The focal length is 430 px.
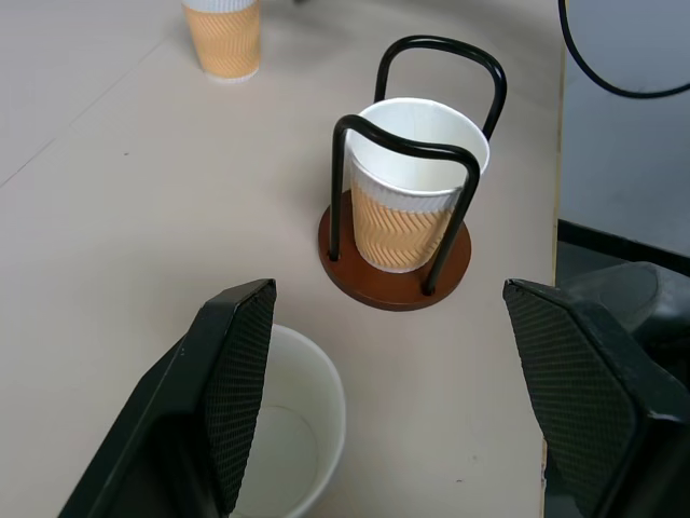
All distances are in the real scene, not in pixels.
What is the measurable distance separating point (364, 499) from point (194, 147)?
286 millimetres

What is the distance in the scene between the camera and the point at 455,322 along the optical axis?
270 millimetres

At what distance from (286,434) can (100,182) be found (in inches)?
9.44

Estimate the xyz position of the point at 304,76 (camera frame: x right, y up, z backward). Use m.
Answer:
(-0.039, 0.176, -0.402)

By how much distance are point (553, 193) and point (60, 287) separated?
36.2cm

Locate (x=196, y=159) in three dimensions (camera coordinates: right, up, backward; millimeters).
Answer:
(-119, 82, -340)

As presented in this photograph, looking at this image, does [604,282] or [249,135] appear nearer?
[249,135]

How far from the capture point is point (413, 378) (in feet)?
0.82

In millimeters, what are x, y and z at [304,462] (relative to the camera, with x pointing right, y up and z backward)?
(-21, -105, -220)

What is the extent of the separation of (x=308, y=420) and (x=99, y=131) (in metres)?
0.30

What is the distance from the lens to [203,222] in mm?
306

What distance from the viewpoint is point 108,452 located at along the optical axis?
5.9cm

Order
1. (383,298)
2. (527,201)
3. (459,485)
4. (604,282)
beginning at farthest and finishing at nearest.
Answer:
(604,282)
(527,201)
(383,298)
(459,485)

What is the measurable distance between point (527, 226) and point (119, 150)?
0.33 meters

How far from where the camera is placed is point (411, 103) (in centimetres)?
24.0

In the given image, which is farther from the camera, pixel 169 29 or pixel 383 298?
pixel 169 29

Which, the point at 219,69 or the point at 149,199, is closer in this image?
the point at 149,199

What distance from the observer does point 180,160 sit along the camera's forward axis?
1.115ft

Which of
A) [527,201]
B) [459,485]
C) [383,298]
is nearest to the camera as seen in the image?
[459,485]

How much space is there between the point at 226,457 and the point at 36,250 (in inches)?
11.67

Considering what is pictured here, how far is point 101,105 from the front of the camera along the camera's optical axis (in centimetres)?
37.5

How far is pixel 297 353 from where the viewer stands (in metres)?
0.18

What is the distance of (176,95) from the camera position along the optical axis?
0.38 meters
